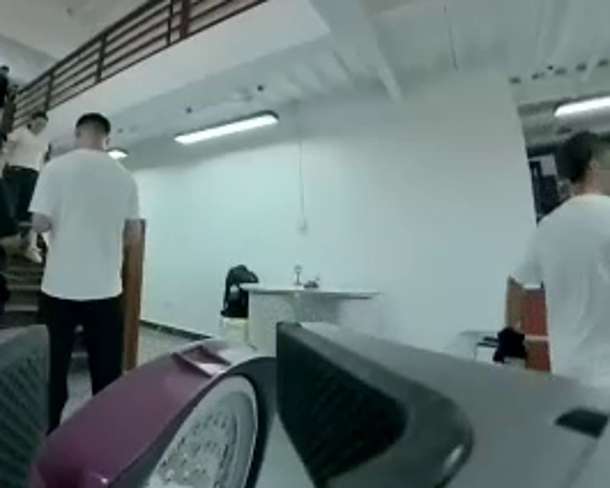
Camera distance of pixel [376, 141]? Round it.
3.20 m
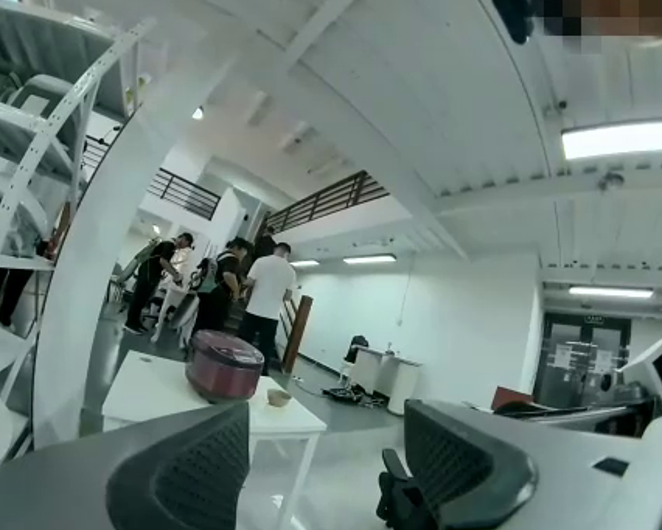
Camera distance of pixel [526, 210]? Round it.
2.09 m
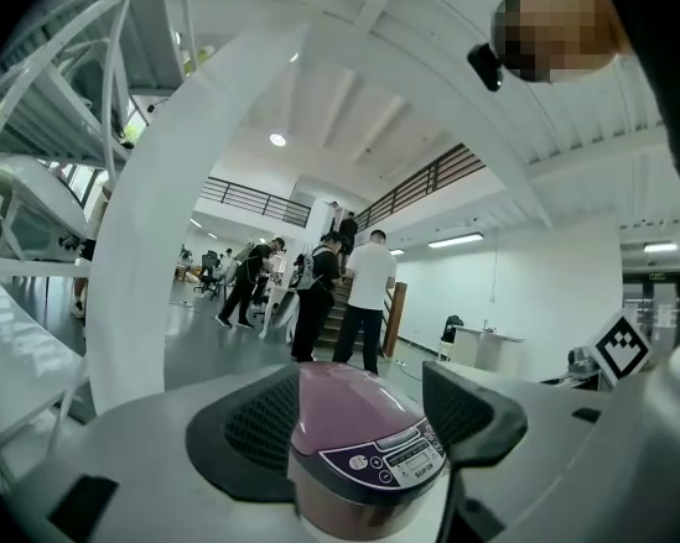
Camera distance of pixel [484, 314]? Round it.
2.53 m
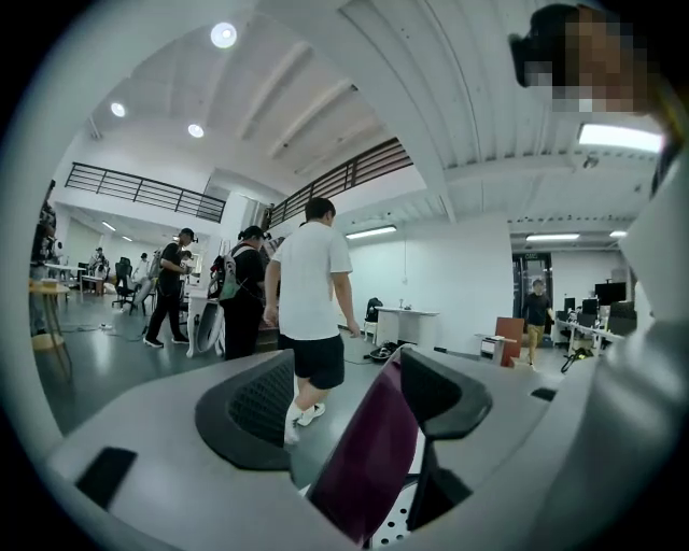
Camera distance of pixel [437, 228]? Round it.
2.86 m
